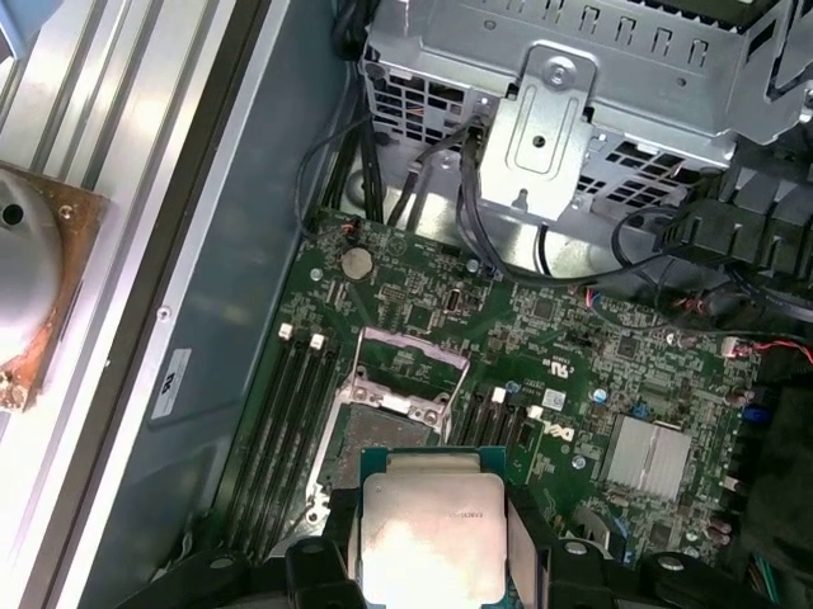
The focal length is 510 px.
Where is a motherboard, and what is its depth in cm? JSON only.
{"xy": [572, 402], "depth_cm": 31.8}
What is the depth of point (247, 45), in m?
0.18
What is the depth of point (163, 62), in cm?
35.9
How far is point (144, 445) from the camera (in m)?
0.20
